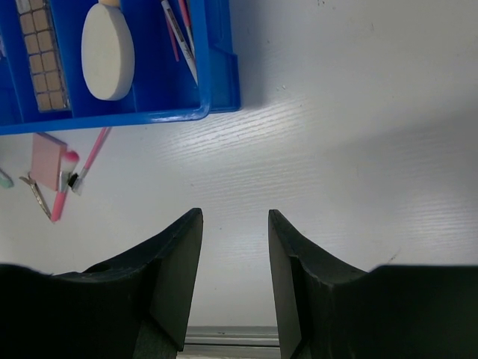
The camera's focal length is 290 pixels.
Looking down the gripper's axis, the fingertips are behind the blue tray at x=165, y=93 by 19 centimeters.
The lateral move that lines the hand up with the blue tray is 8 centimeters to the left.
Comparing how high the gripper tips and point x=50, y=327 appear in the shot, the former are higher.
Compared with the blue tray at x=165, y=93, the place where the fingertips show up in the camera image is lower.
